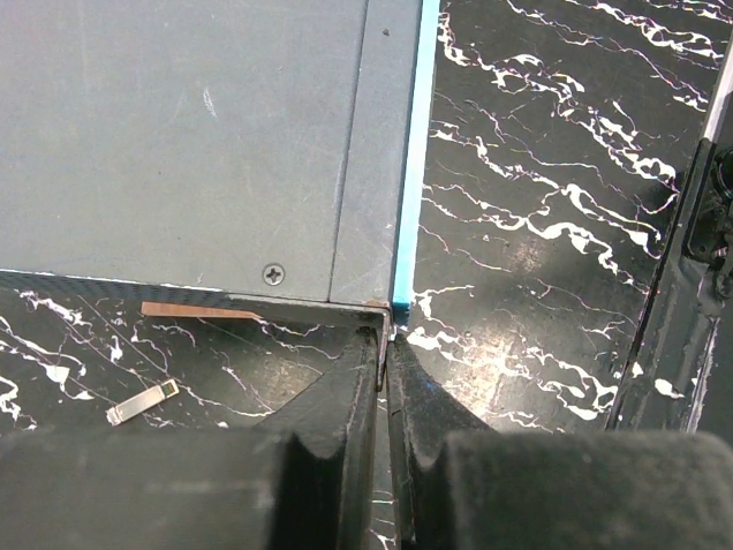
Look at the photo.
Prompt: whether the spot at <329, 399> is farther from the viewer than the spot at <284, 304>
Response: nope

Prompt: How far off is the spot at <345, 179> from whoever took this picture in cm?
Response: 12.7 cm

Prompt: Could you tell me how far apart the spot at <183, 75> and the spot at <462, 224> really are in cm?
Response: 35.7 cm

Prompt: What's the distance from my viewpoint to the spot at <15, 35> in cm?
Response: 13.9 cm

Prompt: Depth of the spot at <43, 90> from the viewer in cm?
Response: 13.7 cm

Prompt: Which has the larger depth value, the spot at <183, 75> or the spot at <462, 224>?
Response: the spot at <462, 224>

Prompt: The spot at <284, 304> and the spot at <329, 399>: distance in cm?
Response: 3.9 cm

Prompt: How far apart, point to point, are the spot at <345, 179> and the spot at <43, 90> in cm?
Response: 8.6 cm

